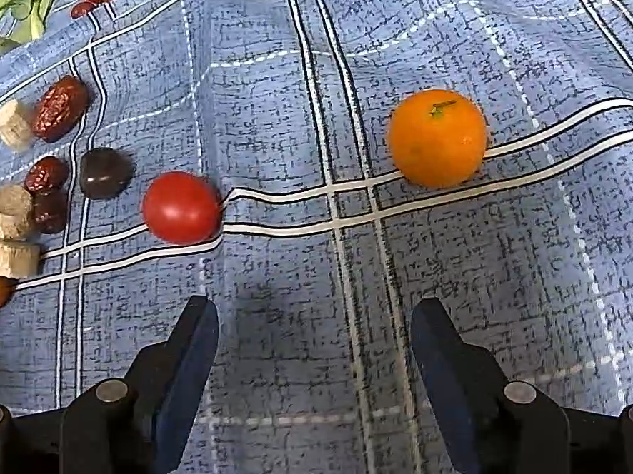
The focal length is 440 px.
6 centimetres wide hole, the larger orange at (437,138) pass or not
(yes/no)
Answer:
yes
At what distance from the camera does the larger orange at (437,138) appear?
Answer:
0.140 metres
